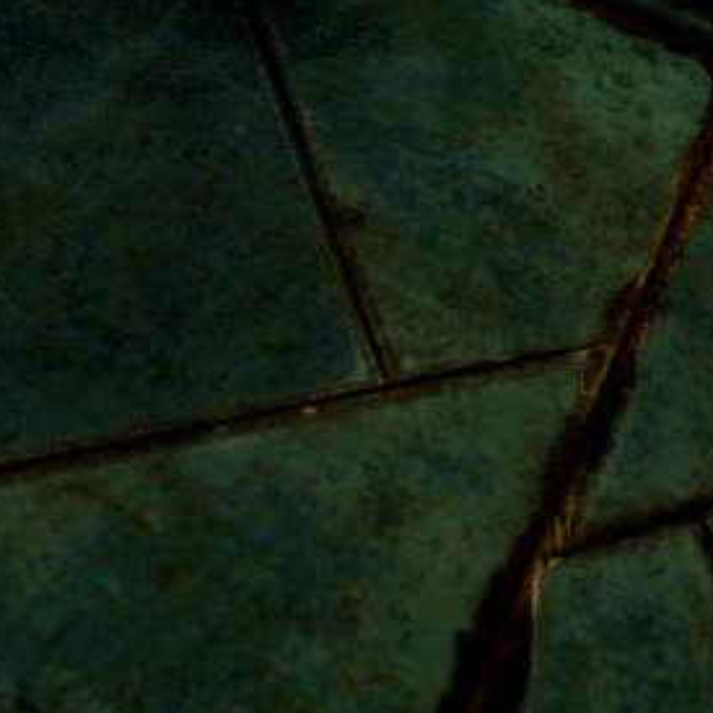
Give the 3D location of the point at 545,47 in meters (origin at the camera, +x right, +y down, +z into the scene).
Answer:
(0.75, -1.21, 3.18)

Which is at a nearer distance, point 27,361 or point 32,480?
point 32,480

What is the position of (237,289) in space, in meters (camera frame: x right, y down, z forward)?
(-0.35, -0.20, 2.56)

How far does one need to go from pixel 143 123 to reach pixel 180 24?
489 mm

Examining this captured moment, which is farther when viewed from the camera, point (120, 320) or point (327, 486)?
point (120, 320)

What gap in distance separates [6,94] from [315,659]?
2.07 m

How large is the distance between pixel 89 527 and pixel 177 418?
357 millimetres

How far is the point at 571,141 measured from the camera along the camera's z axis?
295cm

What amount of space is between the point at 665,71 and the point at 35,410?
259 centimetres

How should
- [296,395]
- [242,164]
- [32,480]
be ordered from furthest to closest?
[242,164] > [296,395] > [32,480]

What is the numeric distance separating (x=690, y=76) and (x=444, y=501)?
6.81ft

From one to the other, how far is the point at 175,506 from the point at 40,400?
48 centimetres

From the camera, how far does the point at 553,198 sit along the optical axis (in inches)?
111

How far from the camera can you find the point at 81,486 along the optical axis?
7.35 feet

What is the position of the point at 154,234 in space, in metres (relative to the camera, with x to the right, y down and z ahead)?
(-0.61, -0.38, 2.63)

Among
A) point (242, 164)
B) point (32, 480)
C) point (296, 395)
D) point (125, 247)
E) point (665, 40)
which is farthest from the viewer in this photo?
point (665, 40)

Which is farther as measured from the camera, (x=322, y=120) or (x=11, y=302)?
(x=322, y=120)

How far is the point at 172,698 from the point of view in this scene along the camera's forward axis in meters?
2.01

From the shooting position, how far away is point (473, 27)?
3.20m

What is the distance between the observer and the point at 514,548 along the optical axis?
7.29 ft

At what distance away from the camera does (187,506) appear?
2.23 meters

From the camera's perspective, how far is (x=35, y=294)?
2.50 meters

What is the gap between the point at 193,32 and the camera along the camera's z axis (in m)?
3.06
